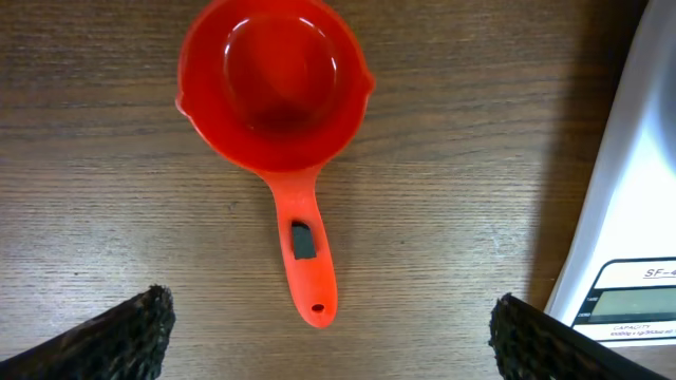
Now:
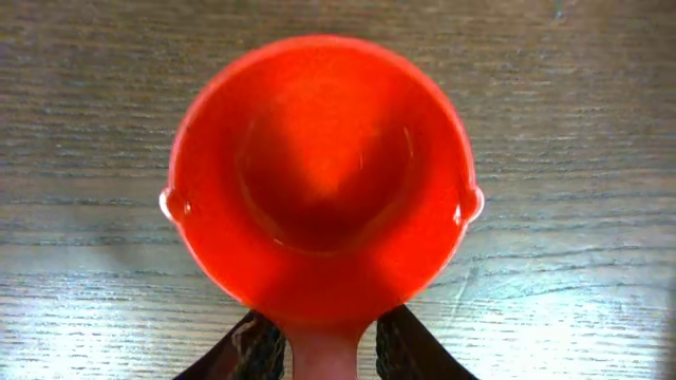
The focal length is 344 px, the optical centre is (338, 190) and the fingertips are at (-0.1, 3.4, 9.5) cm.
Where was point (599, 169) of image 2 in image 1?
[491, 62]
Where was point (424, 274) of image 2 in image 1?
[344, 138]
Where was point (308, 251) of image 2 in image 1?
[274, 133]
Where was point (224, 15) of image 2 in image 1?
out of view
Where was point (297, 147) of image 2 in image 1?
[261, 60]
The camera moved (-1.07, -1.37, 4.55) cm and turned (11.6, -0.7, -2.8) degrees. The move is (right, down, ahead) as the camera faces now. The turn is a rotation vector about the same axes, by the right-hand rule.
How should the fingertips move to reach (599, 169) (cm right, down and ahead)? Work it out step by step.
Same point in image 1: (491, 62)
Lens distortion: small
Corrected for the turn = (491, 62) rotated by (-11.6, 0.7, 2.8) degrees = (492, 143)
Disparity in x = 492 - 599 = -107 px
Pixels from centre = 492 - 338 = 154 px
Depth = (focal length · move right - pixels from centre · move ahead) / disparity = (344 · (-1.07) - 154 · 4.55) / (-107) = (-368.08 - 700.7) / (-107) = -1068.78 / (-107) = 10.0 cm
Right of the camera = (x - centre x) · depth / focal length = (599 - 338) · 10.0 / 344 = 7.6 cm
Down from the camera = (y - centre y) · depth / focal length = (169 - 190) · 10.0 / 344 = -0.6 cm
Offset = (right, down, depth) - fingertips = (7.6, -0.6, 10.0) - (-0.1, 3.4, 9.5) = (7.7, -4.0, 0.5) cm
Is that point where the fingertips would close? no
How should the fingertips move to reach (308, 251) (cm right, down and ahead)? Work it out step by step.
Same point in image 1: (274, 133)
Lens distortion: small
Corrected for the turn = (274, 133) rotated by (-11.6, 0.7, 2.8) degrees = (280, 200)
Disparity in y = 200 - 251 = -51 px
Pixels from centre = 200 - 190 = 10 px
Depth = (focal length · move down - pixels from centre · move ahead) / disparity = (344 · (-1.37) - 10 · 4.55) / (-51) = (-471.28 - 45.5) / (-51) = -516.78 / (-51) = 10.1 cm
Right of the camera = (x - centre x) · depth / focal length = (308 - 338) · 10.1 / 344 = -0.9 cm
Down from the camera = (y - centre y) · depth / focal length = (251 - 190) · 10.1 / 344 = 1.8 cm
Offset = (right, down, depth) - fingertips = (-0.9, 1.8, 10.1) - (-0.1, 3.4, 9.5) = (-0.8, -1.6, 0.6) cm
Is that point where the fingertips would close? maybe
